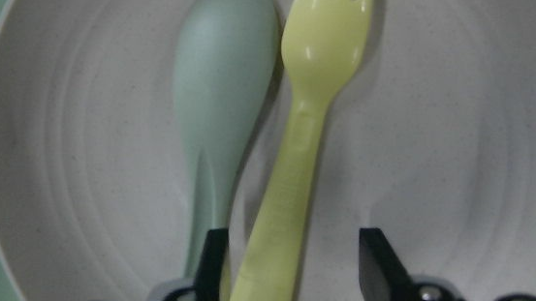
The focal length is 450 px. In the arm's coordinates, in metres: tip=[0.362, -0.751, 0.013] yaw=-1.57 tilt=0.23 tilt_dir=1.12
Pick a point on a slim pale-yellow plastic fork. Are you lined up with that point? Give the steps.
Slim pale-yellow plastic fork: pixel (328, 24)
Going straight down, the gripper lands at: (293, 255)
Offset right in the image ≈ 0.015 m
Offset up in the image ≈ 0.080 m
Image right, in the arm's axes = (cos(yaw), sin(yaw)) = (cos(-1.57), sin(-1.57)) = (0.001, -1.000)
Image up, in the arm's axes = (-sin(yaw), cos(yaw)) = (1.000, 0.001)
Move = offset right × image right + offset up × image up = 0.015 × (0.001, -1.000) + 0.080 × (1.000, 0.001) = (0.080, -0.015) m
New position = tip + move = (0.362, -0.751) + (0.080, -0.015) = (0.442, -0.766) m
Distance to move = √(0.080² + (-0.015)²) = 0.081 m
Lined up (within 0.02 m)? 0.081 ≥ 0.02, so no
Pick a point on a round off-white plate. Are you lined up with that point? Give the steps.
Round off-white plate: pixel (444, 154)
Going straight down, the gripper lands at: (293, 255)
Offset right in the image ≈ 0.052 m
Offset up in the image ≈ 0.036 m
Image right, in the arm's axes = (cos(yaw), sin(yaw)) = (cos(-1.57), sin(-1.57)) = (0.001, -1.000)
Image up, in the arm's axes = (-sin(yaw), cos(yaw)) = (1.000, 0.001)
Move = offset right × image right + offset up × image up = 0.052 × (0.001, -1.000) + 0.036 × (1.000, 0.001) = (0.036, -0.052) m
New position = tip + move = (0.362, -0.751) + (0.036, -0.052) = (0.398, -0.803) m
Distance to move = √(0.036² + (-0.052)²) = 0.063 m
Lined up (within 0.02 m)? 0.063 ≥ 0.02, so no
